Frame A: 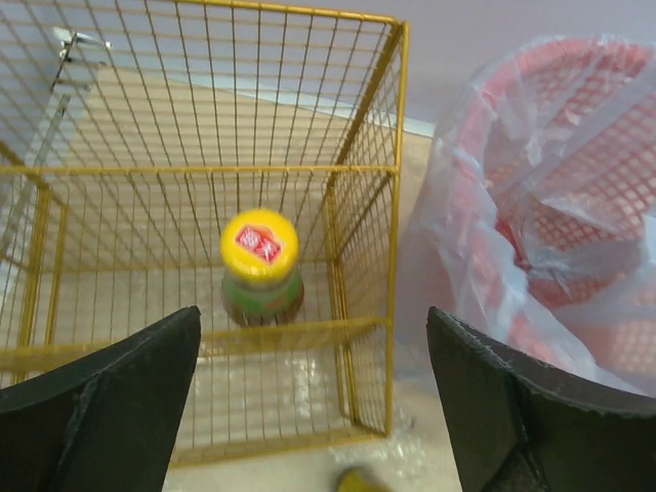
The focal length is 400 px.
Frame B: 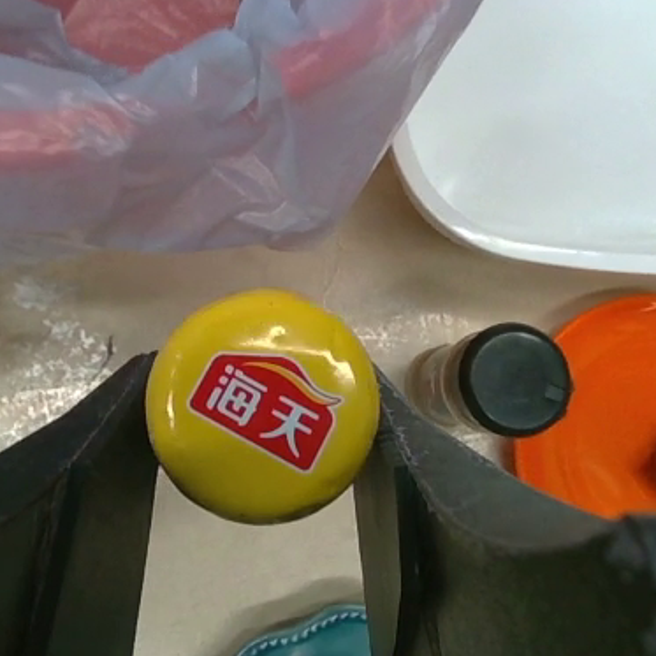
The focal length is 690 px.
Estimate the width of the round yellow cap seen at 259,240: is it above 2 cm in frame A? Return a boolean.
True
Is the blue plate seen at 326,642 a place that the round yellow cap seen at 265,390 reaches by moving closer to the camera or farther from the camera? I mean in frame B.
Farther
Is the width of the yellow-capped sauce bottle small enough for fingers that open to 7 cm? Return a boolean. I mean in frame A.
True
